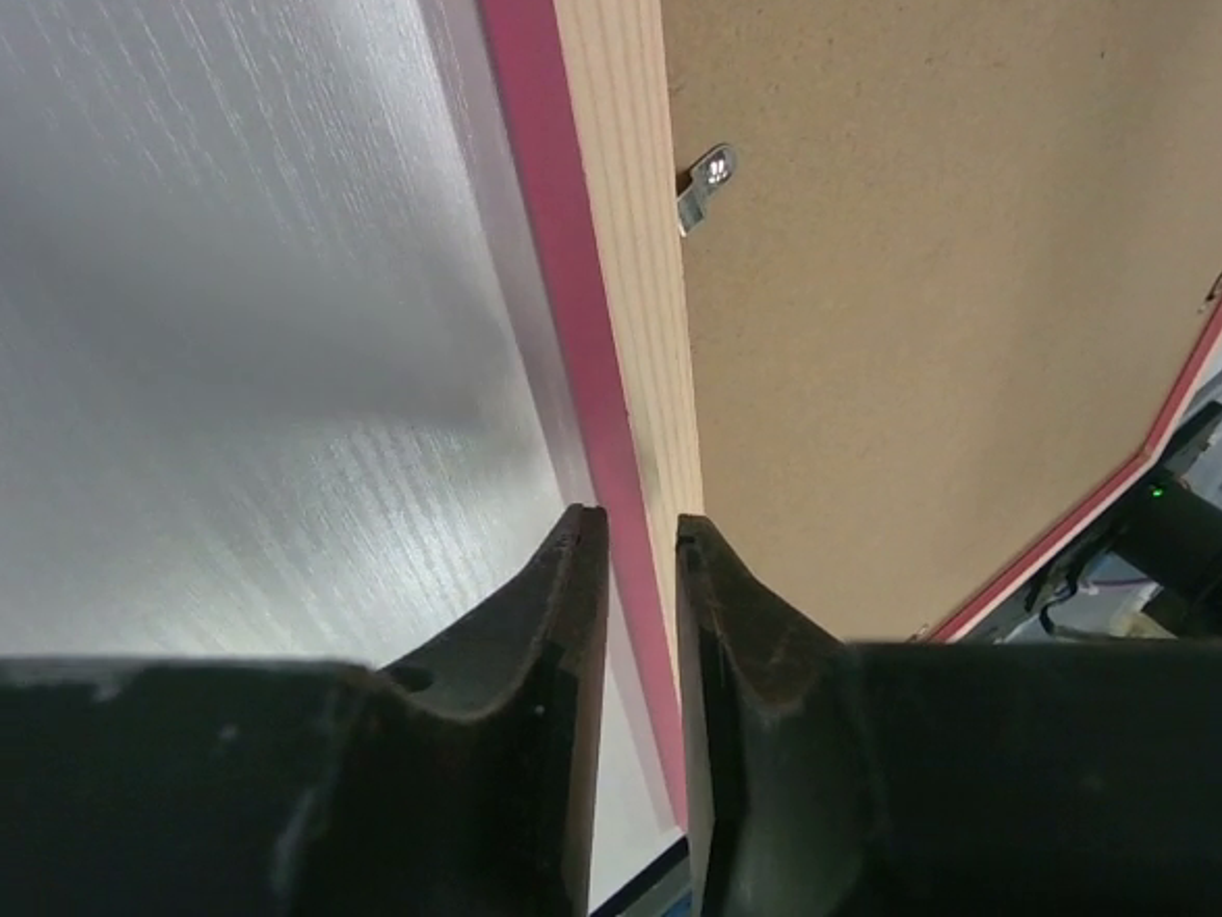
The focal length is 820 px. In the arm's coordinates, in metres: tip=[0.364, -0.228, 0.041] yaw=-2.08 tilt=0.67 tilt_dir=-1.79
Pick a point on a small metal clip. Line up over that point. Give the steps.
Small metal clip: pixel (709, 173)
Spot straight below the gripper: (573, 457)
Offset right in the image: about 0.026 m
Offset up in the image: about 0.054 m
Image right, in the arm's axes = (cos(yaw), sin(yaw)) = (cos(-2.08), sin(-2.08)) = (-0.487, -0.873)
Image up, in the arm's axes = (-sin(yaw), cos(yaw)) = (0.873, -0.487)
Move = offset right * image right + offset up * image up = 0.026 * (-0.487, -0.873) + 0.054 * (0.873, -0.487) = (0.034, -0.049) m
New position = tip + move = (0.364, -0.228) + (0.034, -0.049) = (0.398, -0.277) m
Distance to move = sqrt(0.034^2 + (-0.049)^2) = 0.060 m
Lined up to begin with (within 0.02 m)? 0.060 >= 0.02, so no
